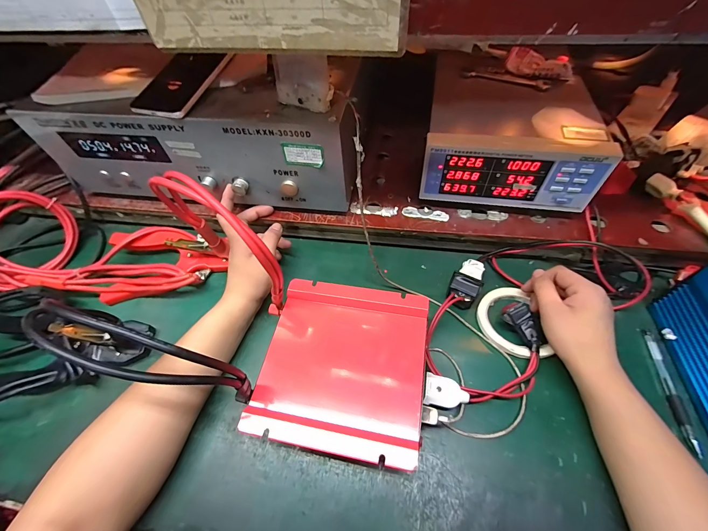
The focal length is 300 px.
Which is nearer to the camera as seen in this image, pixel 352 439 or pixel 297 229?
pixel 352 439

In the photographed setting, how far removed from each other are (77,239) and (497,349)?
673mm

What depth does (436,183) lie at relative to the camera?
408 mm

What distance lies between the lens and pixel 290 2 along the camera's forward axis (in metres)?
0.230

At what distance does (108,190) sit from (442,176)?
0.514m

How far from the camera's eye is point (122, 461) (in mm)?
277

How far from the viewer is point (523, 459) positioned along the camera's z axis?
0.313m

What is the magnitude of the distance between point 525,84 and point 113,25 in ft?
1.579

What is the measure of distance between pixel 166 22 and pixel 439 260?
40.7 cm

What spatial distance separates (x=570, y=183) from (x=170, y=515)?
1.866ft

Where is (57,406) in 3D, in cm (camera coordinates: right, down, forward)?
(-35.9, 17.1, 37.0)

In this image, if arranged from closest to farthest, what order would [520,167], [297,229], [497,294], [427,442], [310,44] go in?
1. [310,44]
2. [427,442]
3. [520,167]
4. [497,294]
5. [297,229]

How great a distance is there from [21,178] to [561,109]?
863mm

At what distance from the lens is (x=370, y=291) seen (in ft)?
1.188

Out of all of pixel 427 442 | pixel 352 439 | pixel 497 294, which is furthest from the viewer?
pixel 497 294

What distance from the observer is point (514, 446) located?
0.319m

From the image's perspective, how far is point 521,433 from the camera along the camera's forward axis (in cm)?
32.5

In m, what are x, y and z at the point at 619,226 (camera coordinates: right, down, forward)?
(0.367, -0.053, 0.421)

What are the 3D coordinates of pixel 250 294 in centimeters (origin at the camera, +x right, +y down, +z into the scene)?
(-13.1, 3.7, 38.5)

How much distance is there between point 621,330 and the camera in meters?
0.388

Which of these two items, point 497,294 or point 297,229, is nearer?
point 497,294

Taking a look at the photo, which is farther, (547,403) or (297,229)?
(297,229)

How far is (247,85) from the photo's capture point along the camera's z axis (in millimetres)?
379
